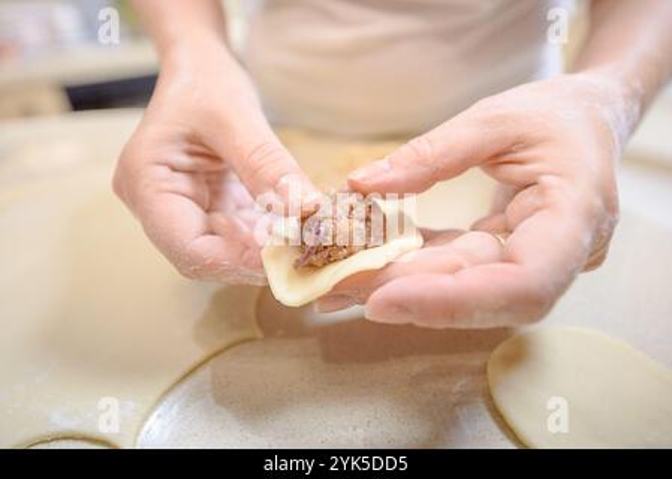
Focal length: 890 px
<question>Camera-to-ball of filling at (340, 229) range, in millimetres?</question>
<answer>About 347 millimetres.</answer>
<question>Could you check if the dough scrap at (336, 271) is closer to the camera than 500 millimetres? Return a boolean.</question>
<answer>True</answer>
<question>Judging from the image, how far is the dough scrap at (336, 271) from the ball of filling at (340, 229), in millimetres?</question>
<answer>Looks like 18 millimetres.</answer>
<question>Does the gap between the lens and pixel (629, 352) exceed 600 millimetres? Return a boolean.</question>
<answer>False</answer>
